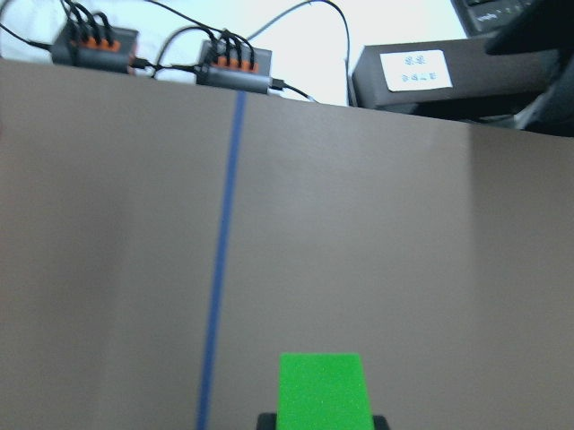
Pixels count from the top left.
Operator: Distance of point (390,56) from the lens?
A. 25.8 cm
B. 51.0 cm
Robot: B. 51.0 cm
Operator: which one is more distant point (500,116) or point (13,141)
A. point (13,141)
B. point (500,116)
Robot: B. point (500,116)
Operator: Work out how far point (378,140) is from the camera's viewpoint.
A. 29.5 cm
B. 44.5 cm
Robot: B. 44.5 cm
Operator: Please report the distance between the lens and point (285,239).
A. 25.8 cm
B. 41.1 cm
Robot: B. 41.1 cm
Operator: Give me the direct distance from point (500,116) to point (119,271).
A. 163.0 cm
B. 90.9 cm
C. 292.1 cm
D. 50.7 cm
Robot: D. 50.7 cm
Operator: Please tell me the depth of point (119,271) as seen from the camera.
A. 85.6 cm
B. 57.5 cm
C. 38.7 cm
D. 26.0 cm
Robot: C. 38.7 cm
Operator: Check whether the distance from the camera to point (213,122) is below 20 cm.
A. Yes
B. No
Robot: B. No
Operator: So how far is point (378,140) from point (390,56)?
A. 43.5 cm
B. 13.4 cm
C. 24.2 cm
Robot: B. 13.4 cm
